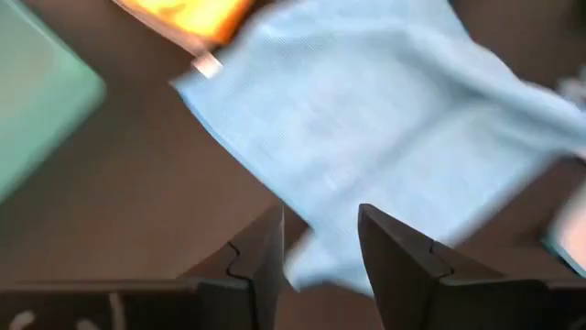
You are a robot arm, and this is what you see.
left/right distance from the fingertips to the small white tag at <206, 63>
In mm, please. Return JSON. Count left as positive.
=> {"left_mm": 100}
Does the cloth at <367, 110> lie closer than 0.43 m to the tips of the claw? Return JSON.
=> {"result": true}
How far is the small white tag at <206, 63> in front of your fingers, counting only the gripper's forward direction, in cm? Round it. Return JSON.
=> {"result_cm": 22}
